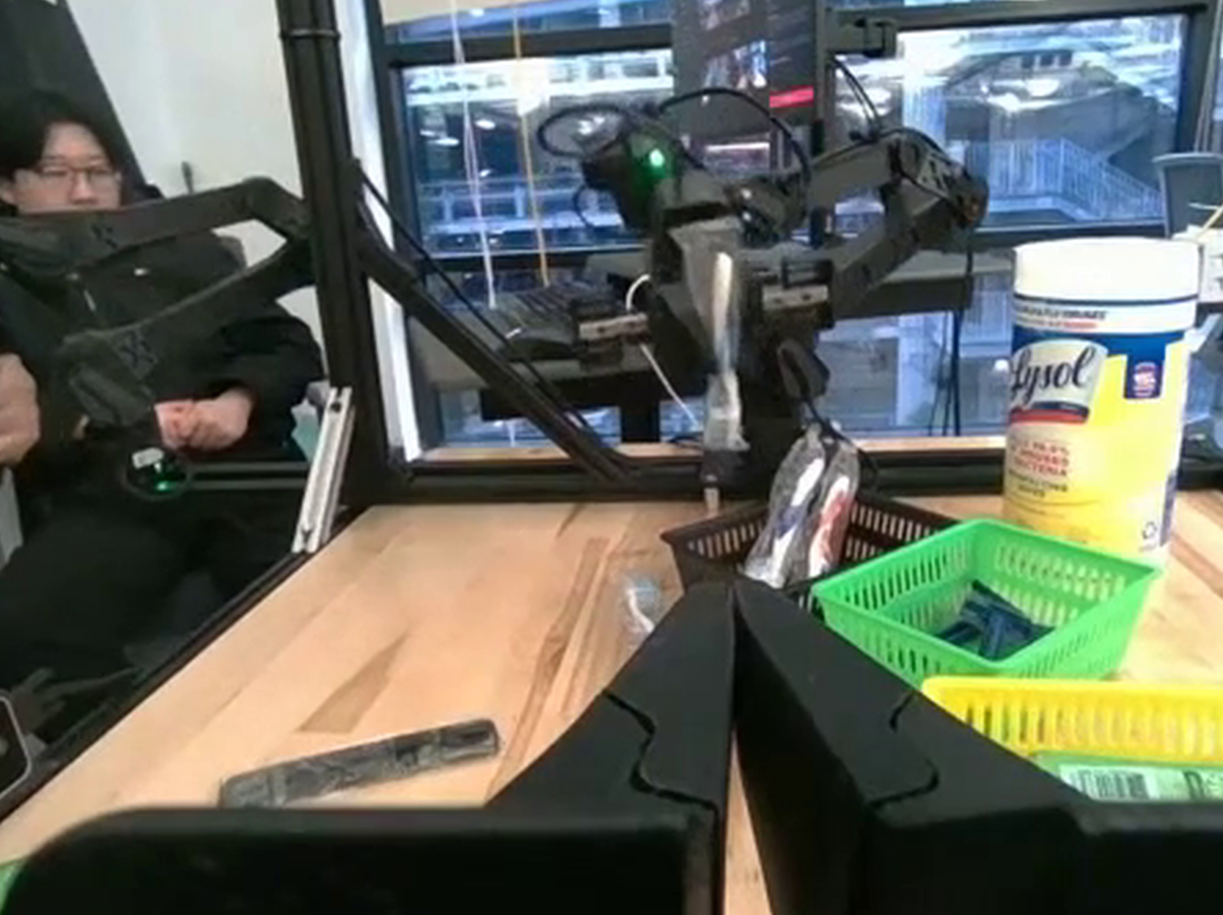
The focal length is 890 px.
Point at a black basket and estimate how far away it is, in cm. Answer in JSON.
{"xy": [713, 542], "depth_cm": 57.0}
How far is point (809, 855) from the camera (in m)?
0.071
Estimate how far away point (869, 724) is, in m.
0.068
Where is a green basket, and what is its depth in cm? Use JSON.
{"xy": [902, 581], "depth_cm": 50.8}
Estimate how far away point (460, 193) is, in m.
3.575
